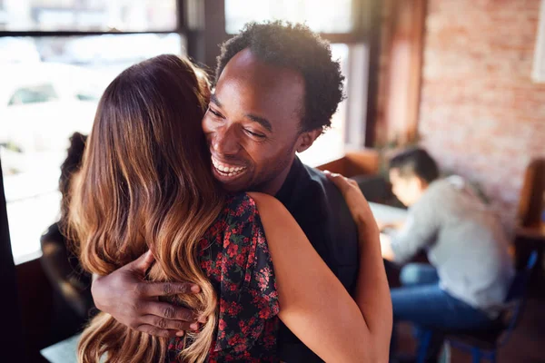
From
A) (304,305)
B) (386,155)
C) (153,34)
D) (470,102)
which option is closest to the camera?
(304,305)

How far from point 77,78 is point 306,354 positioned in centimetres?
54

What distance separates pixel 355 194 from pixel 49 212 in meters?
0.54

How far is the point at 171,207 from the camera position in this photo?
683 mm

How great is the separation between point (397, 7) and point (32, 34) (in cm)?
277

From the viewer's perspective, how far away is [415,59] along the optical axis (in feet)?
10.9

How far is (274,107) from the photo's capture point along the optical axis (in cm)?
58

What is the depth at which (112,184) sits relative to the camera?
2.42 feet

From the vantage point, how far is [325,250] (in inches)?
26.9

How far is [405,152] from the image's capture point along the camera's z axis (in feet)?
7.07

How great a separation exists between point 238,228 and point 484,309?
1.58 meters

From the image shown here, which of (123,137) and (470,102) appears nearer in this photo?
(123,137)

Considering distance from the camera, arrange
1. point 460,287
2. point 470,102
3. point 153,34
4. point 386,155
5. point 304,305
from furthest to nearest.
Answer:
point 470,102, point 386,155, point 460,287, point 153,34, point 304,305

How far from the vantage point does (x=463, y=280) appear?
1.93m

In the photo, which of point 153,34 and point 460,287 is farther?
point 460,287

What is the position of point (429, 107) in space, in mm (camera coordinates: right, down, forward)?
(1087, -514, 3420)

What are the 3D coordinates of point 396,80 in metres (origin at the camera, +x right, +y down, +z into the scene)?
(0.82, -0.67, 3.25)

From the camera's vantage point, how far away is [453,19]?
3238mm

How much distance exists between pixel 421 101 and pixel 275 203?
3.03 meters

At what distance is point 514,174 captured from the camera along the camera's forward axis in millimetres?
3188

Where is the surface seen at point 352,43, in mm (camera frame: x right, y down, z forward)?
(140, -241, 858)

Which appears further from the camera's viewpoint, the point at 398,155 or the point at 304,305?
the point at 398,155

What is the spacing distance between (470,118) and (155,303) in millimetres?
3022
